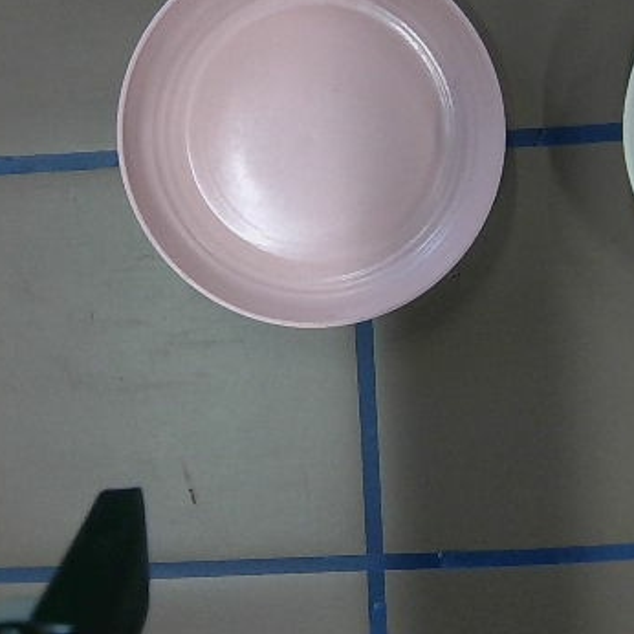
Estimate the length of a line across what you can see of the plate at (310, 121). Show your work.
Real size ~ 20.3 cm
Edges: (118, 132), (504, 132)
Apparent size = 504 - 118 = 386 px
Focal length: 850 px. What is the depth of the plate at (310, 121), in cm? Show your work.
Distance from the camera = focal length * real size / apparent size = 850 * 20.3 / 386 = 44.7 cm
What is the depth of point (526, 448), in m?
0.483
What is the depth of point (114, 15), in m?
0.464
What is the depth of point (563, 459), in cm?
48.3
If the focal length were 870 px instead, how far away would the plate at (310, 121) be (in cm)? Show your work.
Distance from the camera = focal length * real size / apparent size = 870 * 20.3 / 386 = 45.8 cm
